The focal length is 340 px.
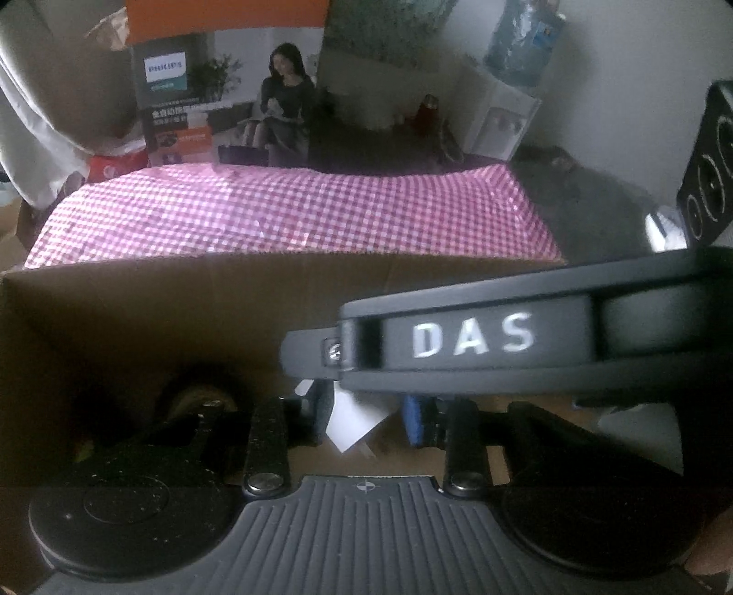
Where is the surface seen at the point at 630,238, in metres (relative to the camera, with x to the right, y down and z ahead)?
(1.352, -0.323, 1.381)

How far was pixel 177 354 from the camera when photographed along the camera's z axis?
171 millimetres

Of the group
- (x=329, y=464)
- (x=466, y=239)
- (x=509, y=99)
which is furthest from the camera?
(x=509, y=99)

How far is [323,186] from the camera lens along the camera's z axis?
0.304 m

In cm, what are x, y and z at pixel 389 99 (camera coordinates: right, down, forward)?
(8.5, -85.4, 127.7)

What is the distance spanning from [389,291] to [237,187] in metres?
0.207

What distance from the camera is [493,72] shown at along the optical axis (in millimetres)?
1076

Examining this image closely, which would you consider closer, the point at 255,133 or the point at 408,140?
the point at 255,133

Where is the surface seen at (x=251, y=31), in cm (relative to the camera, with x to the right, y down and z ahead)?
(-24.4, -55.7, 51.6)

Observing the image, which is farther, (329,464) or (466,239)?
(466,239)

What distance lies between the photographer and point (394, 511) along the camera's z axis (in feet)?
0.180

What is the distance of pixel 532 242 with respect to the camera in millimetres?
336

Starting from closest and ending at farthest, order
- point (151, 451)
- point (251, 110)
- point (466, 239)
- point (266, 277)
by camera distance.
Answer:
point (151, 451)
point (266, 277)
point (466, 239)
point (251, 110)

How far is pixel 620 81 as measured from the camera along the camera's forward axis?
3.675ft

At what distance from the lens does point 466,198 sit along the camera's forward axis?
13.42 inches

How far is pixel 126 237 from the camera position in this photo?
0.808 feet

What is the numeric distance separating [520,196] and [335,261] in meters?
0.326

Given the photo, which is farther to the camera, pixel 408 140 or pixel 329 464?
pixel 408 140

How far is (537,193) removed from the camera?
130.8cm

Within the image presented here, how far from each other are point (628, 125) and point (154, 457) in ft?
7.324

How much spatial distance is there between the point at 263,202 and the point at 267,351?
15.4cm

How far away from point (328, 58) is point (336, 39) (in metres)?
0.093

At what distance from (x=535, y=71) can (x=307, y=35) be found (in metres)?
0.968
